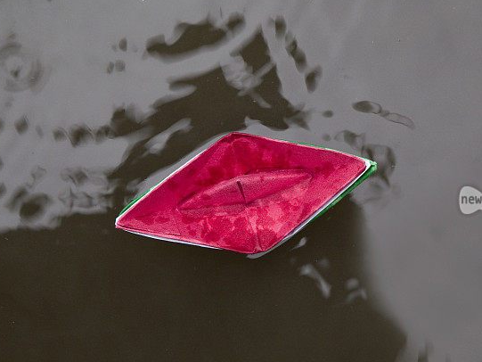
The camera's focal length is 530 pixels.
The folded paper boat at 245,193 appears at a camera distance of 33 centimetres.
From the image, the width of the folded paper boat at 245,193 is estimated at 8 centimetres.
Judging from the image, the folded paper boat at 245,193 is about 17 centimetres long.
